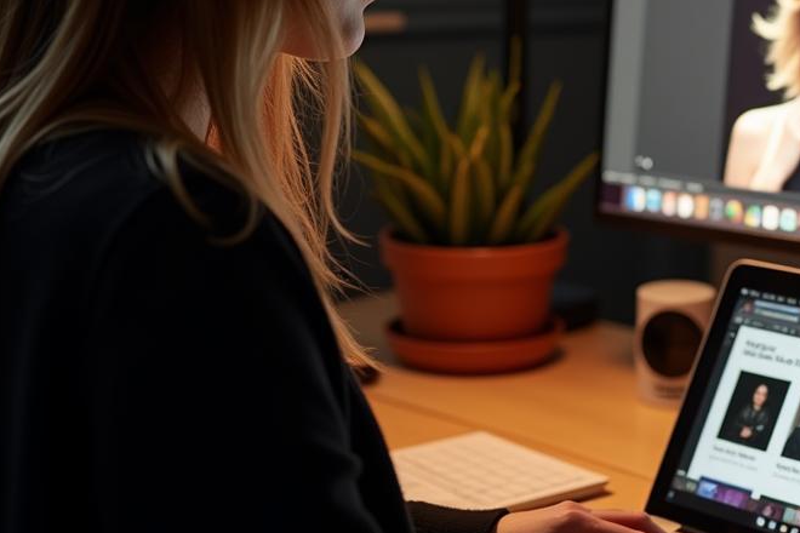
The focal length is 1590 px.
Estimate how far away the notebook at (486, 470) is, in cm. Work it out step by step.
Opposite edges: (398, 478), (607, 478)
True size ≈ 16.8 cm
Apparent size = 607 - 398 = 209 px
Distance from the camera = focal length × true size / apparent size = 1590 × 16.8 / 209 = 127.8 cm
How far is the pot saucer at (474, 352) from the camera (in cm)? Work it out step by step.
Opposite edges: (388, 347), (562, 348)
True size ≈ 17.5 cm
Apparent size = √((562 - 388)² + (348 - 347)²) = 174 px
Distance from the camera = focal length × true size / apparent size = 1590 × 17.5 / 174 = 159.9 cm
